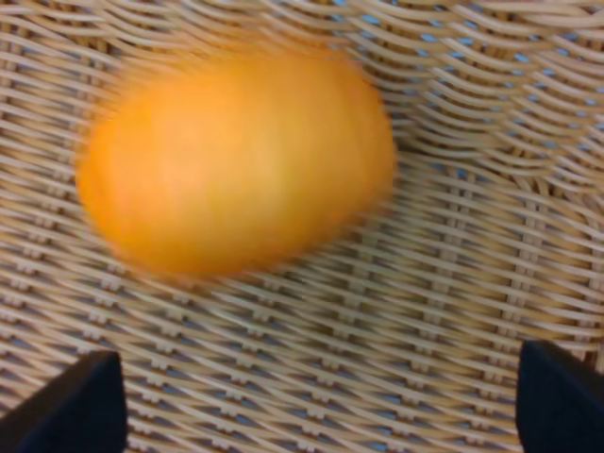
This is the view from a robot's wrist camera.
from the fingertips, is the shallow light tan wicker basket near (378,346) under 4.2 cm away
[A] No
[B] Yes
[A] No
